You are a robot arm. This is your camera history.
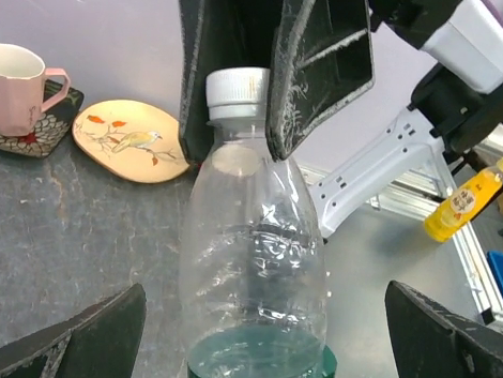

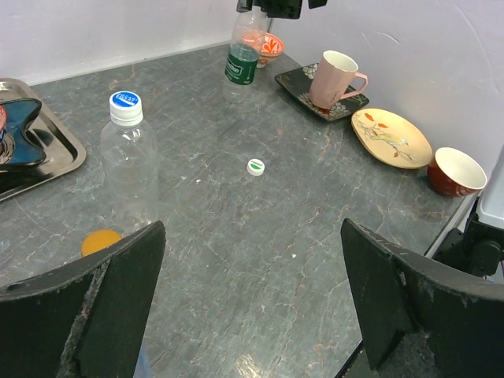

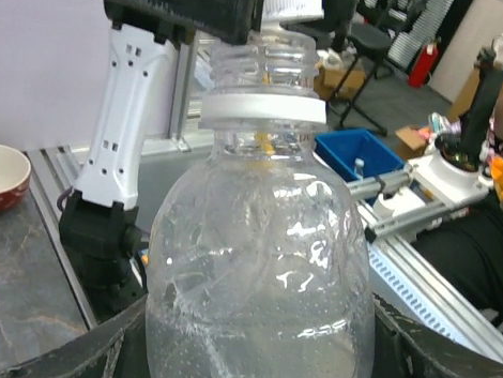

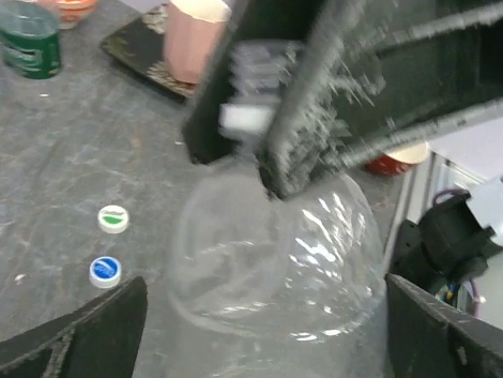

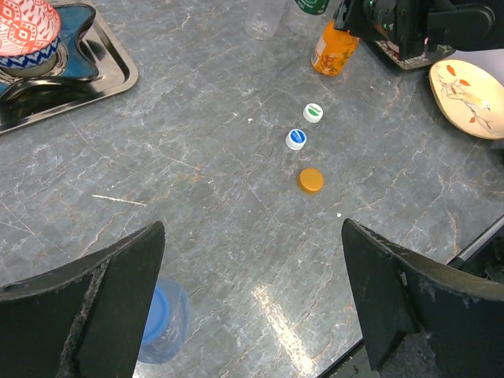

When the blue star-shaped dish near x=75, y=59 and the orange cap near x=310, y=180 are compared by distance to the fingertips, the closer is the orange cap.
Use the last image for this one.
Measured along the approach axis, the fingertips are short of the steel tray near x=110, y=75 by 35.2 centimeters.
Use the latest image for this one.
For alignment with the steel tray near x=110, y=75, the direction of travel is left.
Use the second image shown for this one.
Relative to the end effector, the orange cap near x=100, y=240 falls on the left.
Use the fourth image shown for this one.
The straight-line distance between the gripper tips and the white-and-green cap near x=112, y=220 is 36.0 centimeters.
